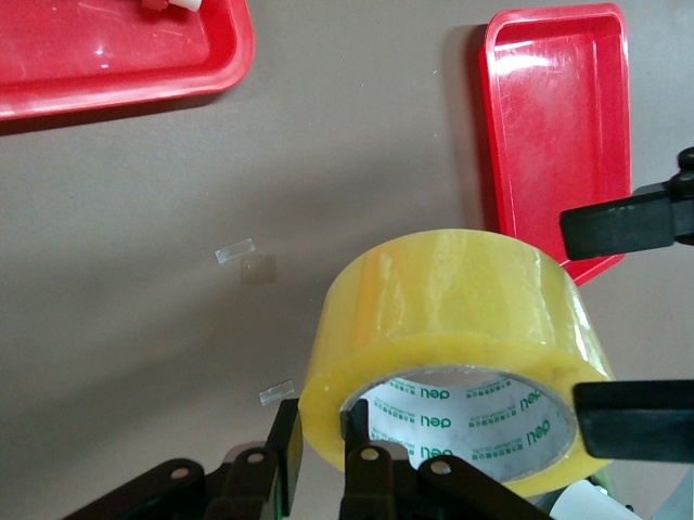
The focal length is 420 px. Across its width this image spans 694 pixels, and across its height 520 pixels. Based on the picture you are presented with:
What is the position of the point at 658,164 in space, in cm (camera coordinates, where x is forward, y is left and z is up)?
(67.7, -50.1, 16.4)

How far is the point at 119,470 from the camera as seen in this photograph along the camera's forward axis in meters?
0.308

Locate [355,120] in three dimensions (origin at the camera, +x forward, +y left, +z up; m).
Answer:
(0.370, -0.004, 0.127)

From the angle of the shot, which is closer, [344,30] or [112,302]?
[112,302]

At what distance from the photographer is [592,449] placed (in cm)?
12.4

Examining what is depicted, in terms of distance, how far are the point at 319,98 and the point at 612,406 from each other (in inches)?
12.24

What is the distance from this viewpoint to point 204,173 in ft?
1.016

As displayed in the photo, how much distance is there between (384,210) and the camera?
401 millimetres

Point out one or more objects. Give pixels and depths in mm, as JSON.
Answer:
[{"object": "yellow roll", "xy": [455, 347], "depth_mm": 117}]

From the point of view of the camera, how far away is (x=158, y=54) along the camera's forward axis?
0.281 m

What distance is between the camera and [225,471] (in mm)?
119

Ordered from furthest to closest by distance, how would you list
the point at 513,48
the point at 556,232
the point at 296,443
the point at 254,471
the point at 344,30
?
the point at 556,232 → the point at 513,48 → the point at 344,30 → the point at 296,443 → the point at 254,471

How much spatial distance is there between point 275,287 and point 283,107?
146 millimetres

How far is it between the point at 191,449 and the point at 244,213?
0.634ft

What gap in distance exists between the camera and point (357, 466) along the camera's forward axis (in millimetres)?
113

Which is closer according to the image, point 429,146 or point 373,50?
point 373,50

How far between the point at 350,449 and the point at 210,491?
0.040 meters

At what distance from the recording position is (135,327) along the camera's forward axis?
30.0 cm
